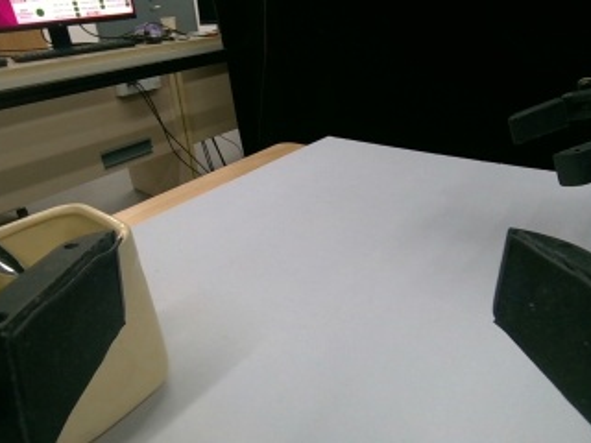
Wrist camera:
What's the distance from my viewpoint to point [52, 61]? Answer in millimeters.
1201 millimeters
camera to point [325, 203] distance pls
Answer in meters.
0.466 meters
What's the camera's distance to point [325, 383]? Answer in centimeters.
24.7 centimeters
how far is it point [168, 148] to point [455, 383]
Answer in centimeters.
158.4 centimeters
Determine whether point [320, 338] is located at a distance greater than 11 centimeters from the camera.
yes
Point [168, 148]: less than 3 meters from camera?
yes
